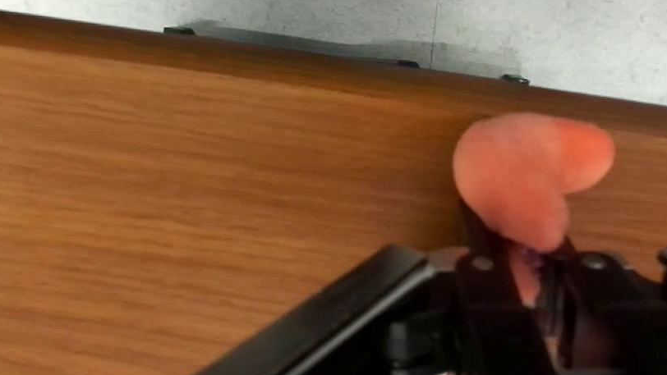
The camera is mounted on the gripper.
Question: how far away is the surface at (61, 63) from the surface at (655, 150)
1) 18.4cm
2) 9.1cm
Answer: 1

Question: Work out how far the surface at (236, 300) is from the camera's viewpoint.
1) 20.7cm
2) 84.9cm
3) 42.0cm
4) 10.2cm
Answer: 1

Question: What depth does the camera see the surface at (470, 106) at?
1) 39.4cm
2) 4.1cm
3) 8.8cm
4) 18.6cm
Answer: 4

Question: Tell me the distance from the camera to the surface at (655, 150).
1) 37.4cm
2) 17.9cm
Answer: 2

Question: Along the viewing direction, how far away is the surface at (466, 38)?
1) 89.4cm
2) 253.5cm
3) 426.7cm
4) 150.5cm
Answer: 1

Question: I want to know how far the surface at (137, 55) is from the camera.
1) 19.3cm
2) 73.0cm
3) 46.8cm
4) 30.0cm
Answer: 1

